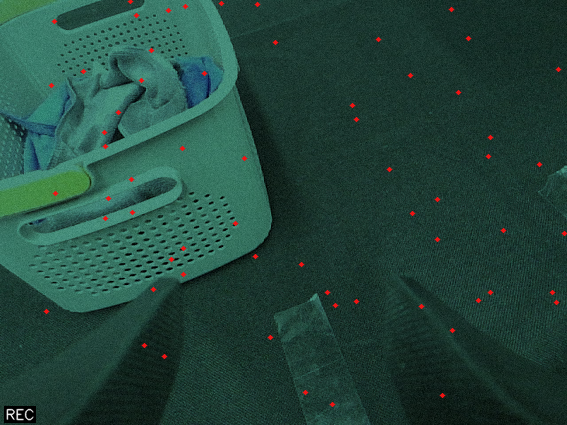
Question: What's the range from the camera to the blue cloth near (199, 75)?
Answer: 20 inches

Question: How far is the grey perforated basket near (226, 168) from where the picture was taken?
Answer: 14 inches

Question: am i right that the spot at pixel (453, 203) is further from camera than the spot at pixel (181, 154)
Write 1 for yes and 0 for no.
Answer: 1

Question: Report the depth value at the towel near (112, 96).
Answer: 19 inches

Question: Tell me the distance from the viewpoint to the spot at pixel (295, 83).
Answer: 24 inches

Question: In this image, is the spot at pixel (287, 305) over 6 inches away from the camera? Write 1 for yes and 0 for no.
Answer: 1

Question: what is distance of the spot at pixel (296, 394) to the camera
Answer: 14 inches

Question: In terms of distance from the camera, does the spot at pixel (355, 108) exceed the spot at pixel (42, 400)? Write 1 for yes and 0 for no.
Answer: 1

